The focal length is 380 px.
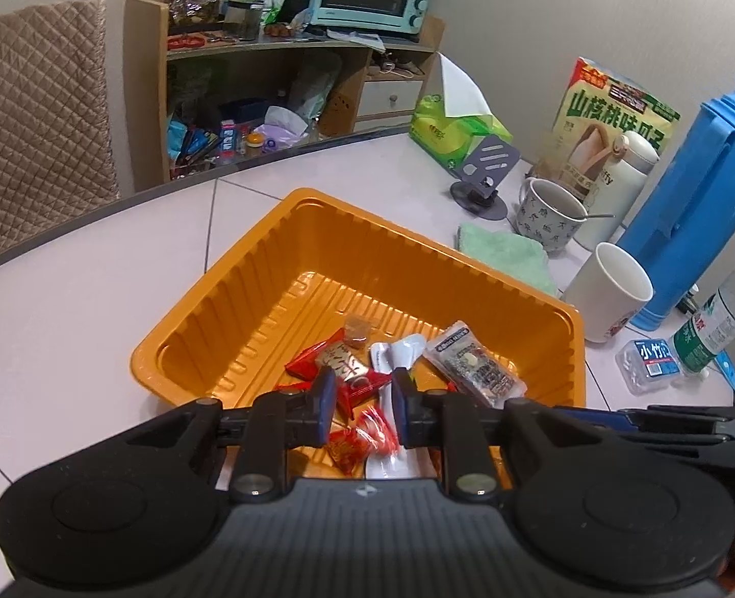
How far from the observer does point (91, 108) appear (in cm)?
62.3

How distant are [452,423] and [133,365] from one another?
17.3 centimetres

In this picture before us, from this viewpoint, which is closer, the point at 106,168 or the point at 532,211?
the point at 532,211

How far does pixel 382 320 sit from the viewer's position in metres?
0.330

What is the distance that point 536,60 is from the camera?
0.864m

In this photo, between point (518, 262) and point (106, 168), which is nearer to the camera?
point (518, 262)

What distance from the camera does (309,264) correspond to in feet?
1.115

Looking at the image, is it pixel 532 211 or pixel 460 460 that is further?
pixel 532 211

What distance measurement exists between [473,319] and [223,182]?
12.37 inches

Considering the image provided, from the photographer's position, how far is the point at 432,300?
0.327 m

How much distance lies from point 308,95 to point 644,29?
1021mm

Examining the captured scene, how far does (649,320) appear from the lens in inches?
16.02

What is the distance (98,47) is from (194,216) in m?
0.645

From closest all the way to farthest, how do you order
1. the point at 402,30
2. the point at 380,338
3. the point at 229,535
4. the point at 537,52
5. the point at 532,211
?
the point at 229,535
the point at 380,338
the point at 532,211
the point at 537,52
the point at 402,30

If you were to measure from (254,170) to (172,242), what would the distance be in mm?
158

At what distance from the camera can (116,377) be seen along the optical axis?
0.234m

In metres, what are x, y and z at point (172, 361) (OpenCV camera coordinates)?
(-0.115, 0.038, 0.202)

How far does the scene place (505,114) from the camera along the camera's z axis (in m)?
1.028

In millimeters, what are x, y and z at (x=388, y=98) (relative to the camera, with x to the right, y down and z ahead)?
(69, -642, 1103)

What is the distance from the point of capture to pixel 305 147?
50.0cm

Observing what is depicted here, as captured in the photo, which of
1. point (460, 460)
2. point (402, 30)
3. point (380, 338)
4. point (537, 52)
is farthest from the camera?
point (402, 30)

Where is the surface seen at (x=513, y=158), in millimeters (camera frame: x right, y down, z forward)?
(188, -179, 441)

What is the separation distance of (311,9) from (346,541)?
1084 millimetres
